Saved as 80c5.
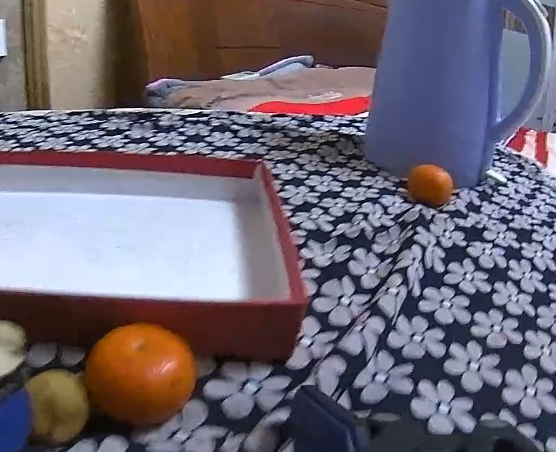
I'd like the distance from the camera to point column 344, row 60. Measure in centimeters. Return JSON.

{"value_cm": 200.0}

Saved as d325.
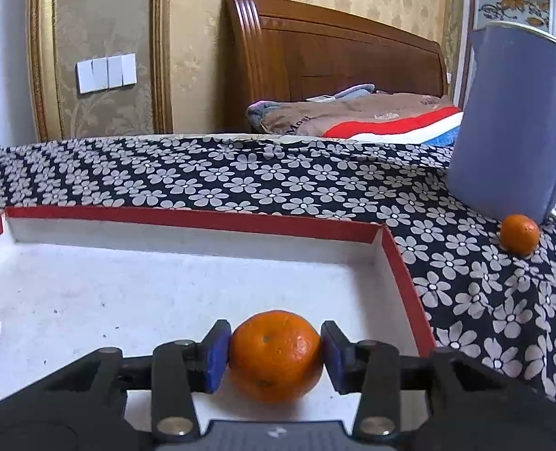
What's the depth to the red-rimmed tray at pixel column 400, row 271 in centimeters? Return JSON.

{"value_cm": 19.5}

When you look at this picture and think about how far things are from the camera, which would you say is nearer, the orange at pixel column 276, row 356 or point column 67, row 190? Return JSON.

{"value": "orange at pixel column 276, row 356"}

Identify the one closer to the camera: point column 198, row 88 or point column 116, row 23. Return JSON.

{"value": "point column 116, row 23"}

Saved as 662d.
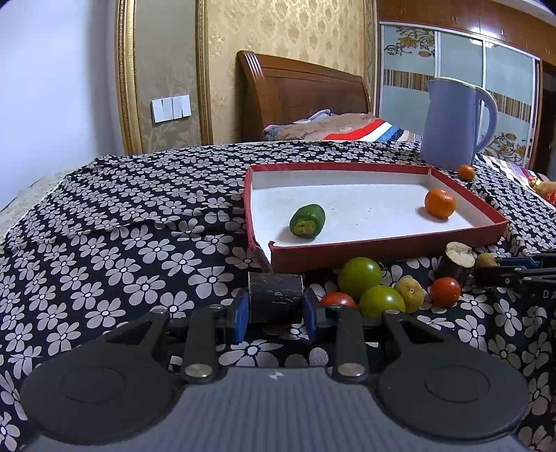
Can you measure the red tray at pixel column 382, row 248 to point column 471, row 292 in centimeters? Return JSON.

{"value_cm": 10.2}

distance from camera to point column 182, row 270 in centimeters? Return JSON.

{"value_cm": 22.0}

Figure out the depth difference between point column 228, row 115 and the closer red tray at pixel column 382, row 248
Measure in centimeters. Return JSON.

{"value_cm": 95.7}

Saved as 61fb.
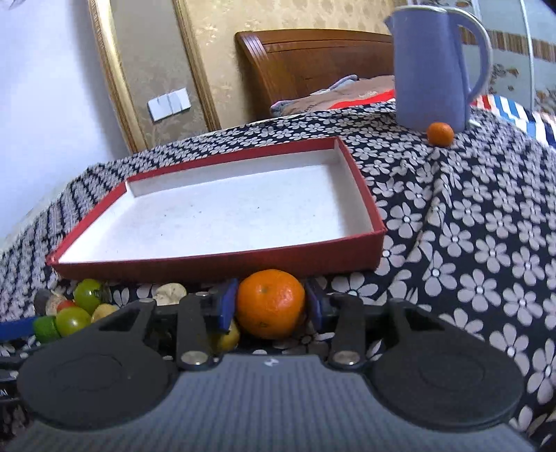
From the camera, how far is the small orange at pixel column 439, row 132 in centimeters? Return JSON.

{"value_cm": 30.3}

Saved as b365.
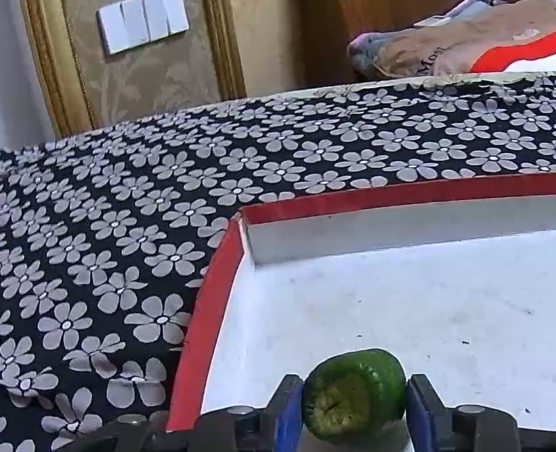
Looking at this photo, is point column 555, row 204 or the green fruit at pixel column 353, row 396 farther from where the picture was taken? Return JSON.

{"value": "point column 555, row 204"}

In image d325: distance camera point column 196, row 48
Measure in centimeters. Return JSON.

{"value_cm": 100.5}

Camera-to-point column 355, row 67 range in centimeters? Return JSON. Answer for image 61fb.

{"value_cm": 146.1}

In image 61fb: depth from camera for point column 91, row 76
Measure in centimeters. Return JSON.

{"value_cm": 75.5}

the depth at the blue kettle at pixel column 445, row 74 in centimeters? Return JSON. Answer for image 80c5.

{"value_cm": 48.9}

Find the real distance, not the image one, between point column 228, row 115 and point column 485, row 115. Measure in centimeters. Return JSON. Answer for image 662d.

{"value_cm": 327.2}

